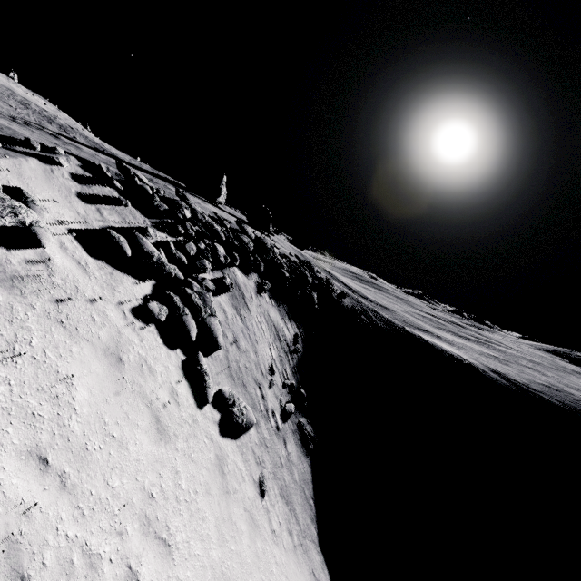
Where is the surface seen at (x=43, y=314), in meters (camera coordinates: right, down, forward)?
(-5.49, 0.53, 6.44)

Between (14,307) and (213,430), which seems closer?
(14,307)

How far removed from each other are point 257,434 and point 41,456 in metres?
8.85

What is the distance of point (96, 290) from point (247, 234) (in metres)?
16.0

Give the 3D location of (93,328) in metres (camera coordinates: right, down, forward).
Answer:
(-5.04, 0.96, 7.41)

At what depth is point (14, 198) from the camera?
7.20 m

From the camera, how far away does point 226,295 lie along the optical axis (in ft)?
53.7

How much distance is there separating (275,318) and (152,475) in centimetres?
1366

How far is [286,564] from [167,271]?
38.5 ft

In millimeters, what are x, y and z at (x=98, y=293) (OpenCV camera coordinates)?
(-5437, 90, 8227)

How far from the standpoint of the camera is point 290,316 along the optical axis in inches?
899

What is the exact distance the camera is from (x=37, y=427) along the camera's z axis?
5266 mm

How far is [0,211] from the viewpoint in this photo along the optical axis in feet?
21.0

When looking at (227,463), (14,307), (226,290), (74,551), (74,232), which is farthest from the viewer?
(226,290)

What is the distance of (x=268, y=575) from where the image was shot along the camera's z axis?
9.52 m

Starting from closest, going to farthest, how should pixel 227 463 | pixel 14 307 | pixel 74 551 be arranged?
pixel 74 551
pixel 14 307
pixel 227 463

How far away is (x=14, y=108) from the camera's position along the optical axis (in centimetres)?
3366

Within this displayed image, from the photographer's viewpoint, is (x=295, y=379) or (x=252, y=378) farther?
(x=295, y=379)

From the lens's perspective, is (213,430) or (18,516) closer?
(18,516)

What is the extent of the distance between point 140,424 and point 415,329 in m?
70.4

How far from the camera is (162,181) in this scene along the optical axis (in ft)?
147

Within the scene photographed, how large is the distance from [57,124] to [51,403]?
165 feet

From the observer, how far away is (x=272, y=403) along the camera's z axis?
15.3 m
